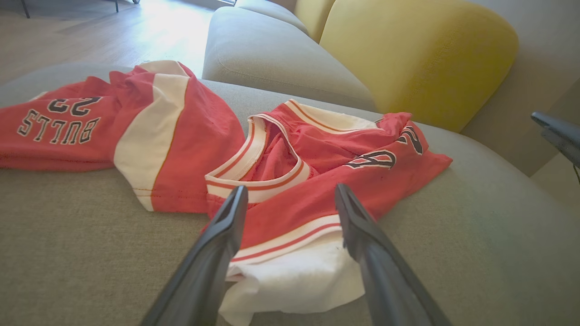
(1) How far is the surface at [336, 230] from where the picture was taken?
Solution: 0.164 meters.
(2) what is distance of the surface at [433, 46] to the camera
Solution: 0.634 meters.
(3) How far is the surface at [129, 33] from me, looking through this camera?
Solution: 1.474 meters.
